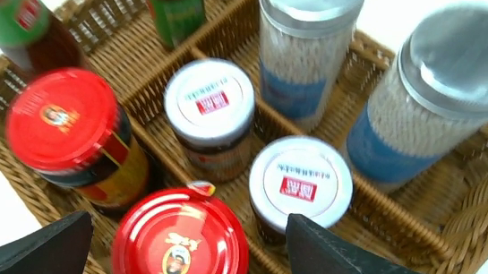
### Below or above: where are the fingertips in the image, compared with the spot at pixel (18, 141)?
below

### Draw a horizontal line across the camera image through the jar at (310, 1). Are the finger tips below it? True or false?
true

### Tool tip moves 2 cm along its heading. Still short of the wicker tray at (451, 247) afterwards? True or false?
true

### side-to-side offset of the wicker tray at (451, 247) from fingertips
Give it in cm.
right by 17 cm

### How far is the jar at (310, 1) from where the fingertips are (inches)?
about 5 in

